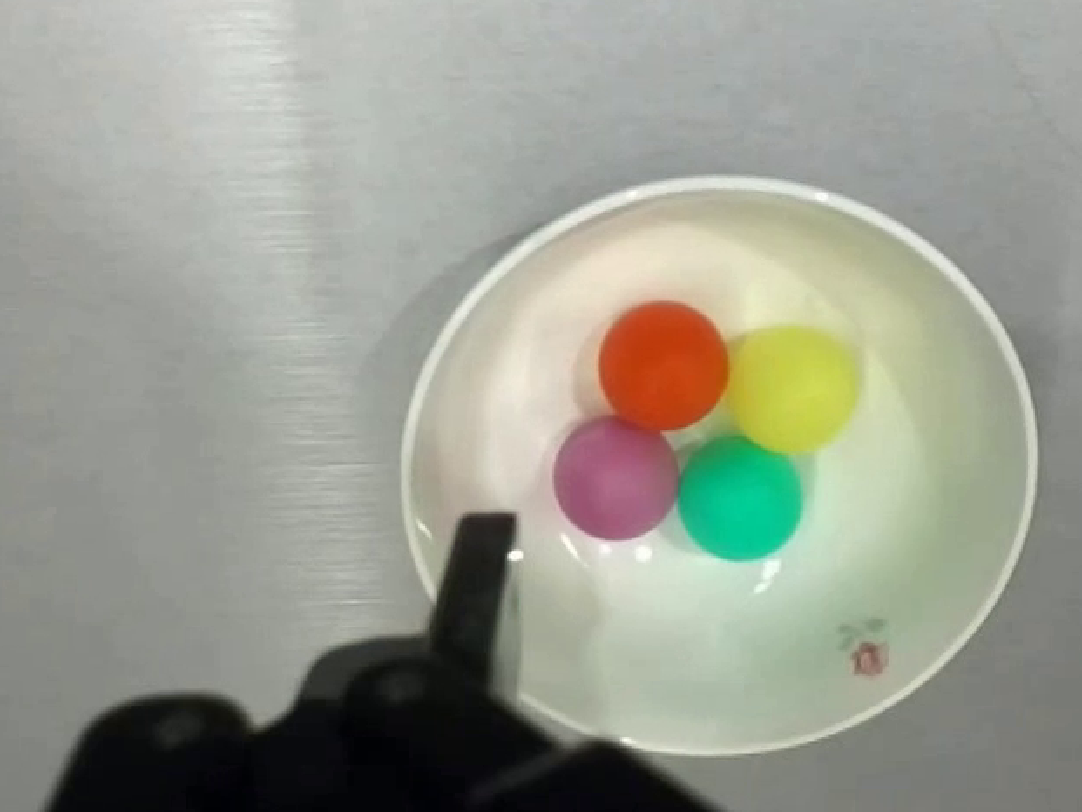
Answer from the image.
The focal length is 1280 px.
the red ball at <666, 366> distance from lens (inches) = 14.7
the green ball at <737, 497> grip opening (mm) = 38
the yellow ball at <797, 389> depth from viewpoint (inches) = 14.8
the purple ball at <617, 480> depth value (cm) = 38.9
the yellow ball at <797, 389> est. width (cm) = 3.9
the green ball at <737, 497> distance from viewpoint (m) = 0.389
